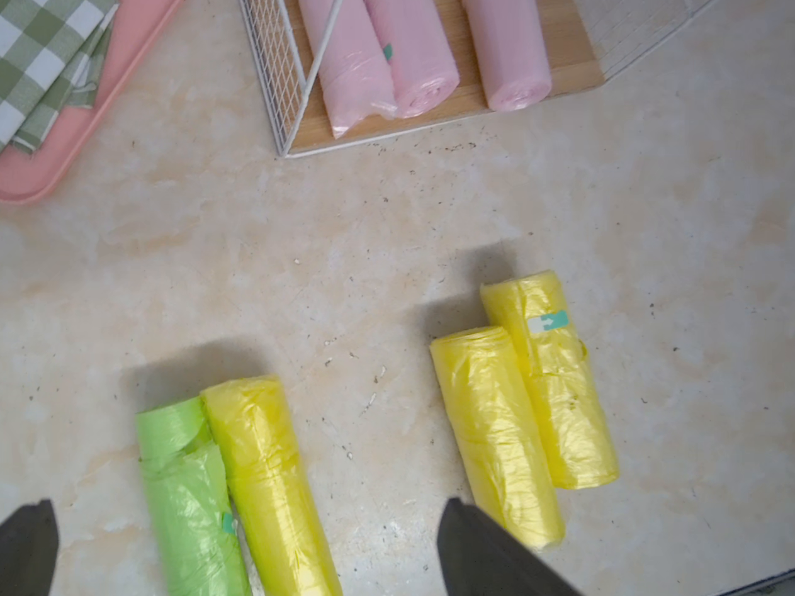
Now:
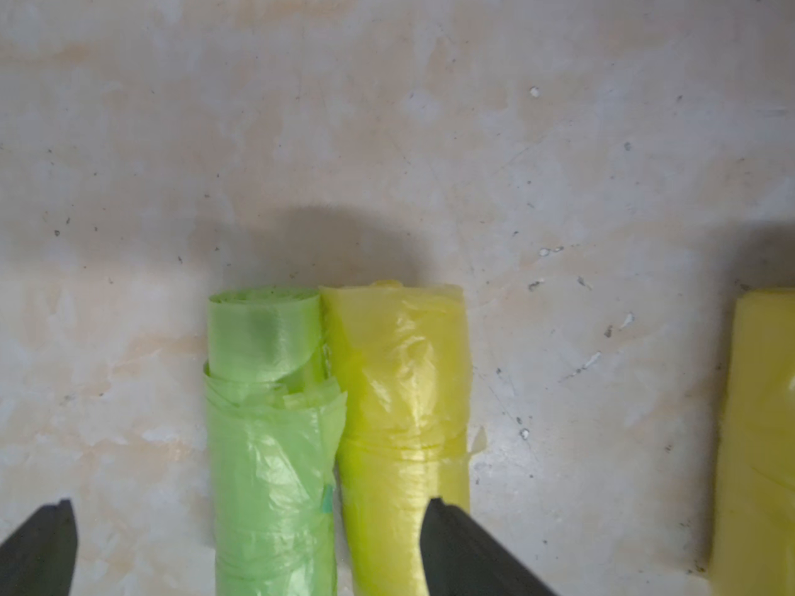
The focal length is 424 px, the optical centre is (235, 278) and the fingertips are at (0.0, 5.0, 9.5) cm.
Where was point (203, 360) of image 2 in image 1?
[138, 457]
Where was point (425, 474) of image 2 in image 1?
[275, 484]
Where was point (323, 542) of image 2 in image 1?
[230, 553]
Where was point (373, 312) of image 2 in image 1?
[225, 397]
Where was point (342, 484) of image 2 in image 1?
[238, 514]
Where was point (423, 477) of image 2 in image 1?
[274, 486]
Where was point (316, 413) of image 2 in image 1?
[202, 460]
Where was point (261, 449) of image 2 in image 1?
[177, 496]
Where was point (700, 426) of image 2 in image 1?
[444, 422]
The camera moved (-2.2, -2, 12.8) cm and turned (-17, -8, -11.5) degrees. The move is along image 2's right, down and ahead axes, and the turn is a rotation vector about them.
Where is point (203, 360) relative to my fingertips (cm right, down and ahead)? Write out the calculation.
Match in image 1: (138, 457)
Lens distortion: small, but non-square pixels can throw off triangulation
Depth by eye ~ 20.0 cm
Right of the camera ~ -1.5 cm
Down from the camera ~ 3.6 cm
From the fingertips = (right, down, depth) - fingertips = (-1.5, 3.6, 20.0) - (0.0, 5.0, 9.5) = (-1.5, -1.4, 10.5) cm
Would closing now pinch that exact spot? no
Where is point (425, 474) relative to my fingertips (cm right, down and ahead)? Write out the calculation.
Match in image 1: (275, 484)
Lens distortion: small
Corrected for the turn = (275, 484) rotated by (17, 8, 11.5) degrees = (302, 356)
Shift in x = 302 - 425 = -123 px
Pixels from centre = 302 - 235 = 67 px
Depth = (focal length * move right - pixels from centre * move ahead) / shift = (424 * (-2.2) - 67 * 12.8) / (-123) = (-932.8 - 857.6) / (-123) = -1790.4 / (-123) = 14.6 cm
Right of the camera ~ 6.5 cm
Down from the camera ~ 6.3 cm
From the fingertips = (right, down, depth) - fingertips = (6.5, 6.3, 14.6) - (0.0, 5.0, 9.5) = (6.5, 1.3, 5.1) cm
Would closing now pinch that exact spot? no
